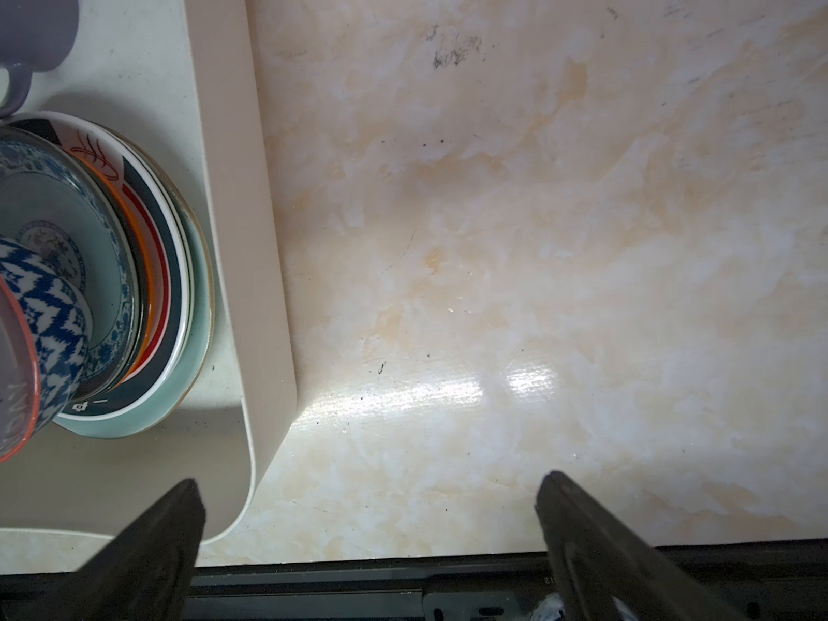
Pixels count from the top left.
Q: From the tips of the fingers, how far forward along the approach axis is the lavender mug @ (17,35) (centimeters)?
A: 18.9 centimeters
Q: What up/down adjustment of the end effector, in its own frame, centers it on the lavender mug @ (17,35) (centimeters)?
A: up: 12.4 centimeters
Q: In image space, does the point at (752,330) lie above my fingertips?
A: yes
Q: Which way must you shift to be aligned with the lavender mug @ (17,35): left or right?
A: left
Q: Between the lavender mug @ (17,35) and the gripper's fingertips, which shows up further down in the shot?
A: the gripper's fingertips
